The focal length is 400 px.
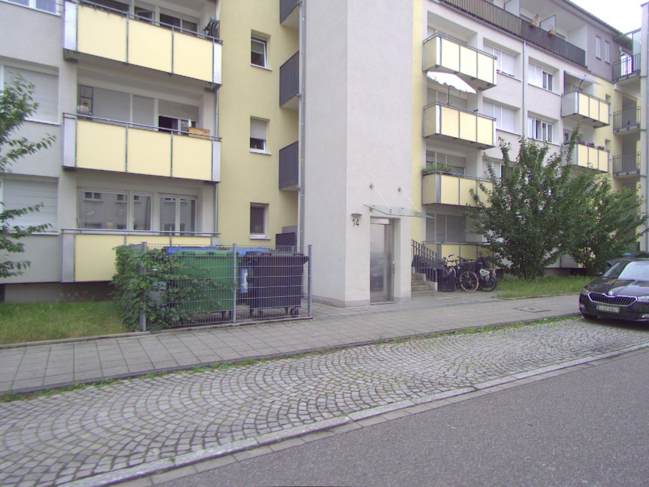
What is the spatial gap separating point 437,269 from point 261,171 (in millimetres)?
6830

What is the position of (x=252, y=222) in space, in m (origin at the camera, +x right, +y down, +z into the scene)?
(-2.44, -0.68, 13.51)

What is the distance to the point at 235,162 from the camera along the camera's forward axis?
12.9 m

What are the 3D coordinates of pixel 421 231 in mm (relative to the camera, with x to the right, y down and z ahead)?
(4166, -491, 17411)

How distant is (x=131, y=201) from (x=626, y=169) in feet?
94.5

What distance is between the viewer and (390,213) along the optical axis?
440 inches

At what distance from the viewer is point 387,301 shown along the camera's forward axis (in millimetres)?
11330

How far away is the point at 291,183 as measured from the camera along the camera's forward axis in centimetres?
1282

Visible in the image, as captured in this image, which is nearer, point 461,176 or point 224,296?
point 224,296

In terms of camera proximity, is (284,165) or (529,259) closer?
(284,165)

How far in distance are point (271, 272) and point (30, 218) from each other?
6960 millimetres

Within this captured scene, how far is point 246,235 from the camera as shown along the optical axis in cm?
1310

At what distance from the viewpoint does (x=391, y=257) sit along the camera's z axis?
11.3 meters

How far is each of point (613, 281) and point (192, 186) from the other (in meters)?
11.2

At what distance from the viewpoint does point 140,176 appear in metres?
11.3

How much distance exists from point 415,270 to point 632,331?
6489mm

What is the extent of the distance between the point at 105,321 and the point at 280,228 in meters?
6.86

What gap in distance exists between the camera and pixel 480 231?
1655 centimetres

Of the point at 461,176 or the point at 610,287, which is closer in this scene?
the point at 610,287

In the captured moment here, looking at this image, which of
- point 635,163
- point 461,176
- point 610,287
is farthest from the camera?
point 635,163

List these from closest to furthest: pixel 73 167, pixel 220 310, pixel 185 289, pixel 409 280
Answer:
pixel 185 289
pixel 220 310
pixel 73 167
pixel 409 280

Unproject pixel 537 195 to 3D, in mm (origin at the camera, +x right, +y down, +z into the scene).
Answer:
(9095, -1970, 17468)

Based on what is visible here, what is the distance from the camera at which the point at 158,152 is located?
35.6ft
